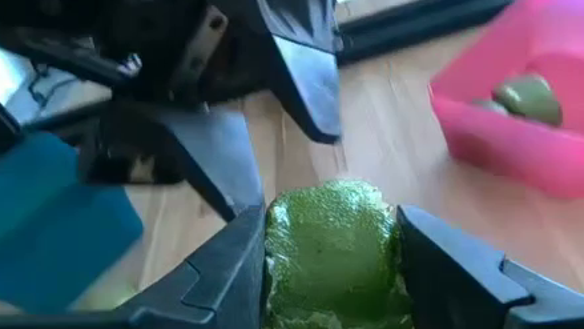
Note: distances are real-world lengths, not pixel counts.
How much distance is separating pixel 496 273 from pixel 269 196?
32.4 centimetres

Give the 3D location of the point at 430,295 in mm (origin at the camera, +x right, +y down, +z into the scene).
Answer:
(27, 25, 84)

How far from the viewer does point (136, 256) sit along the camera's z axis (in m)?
0.39

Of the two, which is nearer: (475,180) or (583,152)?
(583,152)

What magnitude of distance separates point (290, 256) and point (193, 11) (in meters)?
0.12

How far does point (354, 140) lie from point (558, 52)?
8.29 inches

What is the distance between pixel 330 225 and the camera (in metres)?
0.10

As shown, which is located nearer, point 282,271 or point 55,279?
point 282,271

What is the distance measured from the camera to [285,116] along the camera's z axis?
47.1 centimetres

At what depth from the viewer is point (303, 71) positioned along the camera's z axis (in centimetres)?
13.4

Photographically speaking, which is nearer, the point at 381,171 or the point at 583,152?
the point at 583,152

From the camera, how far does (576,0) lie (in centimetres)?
36.5

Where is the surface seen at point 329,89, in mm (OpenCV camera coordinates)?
(12, -24, 139)

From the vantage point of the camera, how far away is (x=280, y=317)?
94 millimetres

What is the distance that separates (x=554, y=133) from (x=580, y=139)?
0.01 meters

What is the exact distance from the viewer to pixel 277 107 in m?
0.49

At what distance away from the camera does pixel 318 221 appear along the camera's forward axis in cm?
10.3
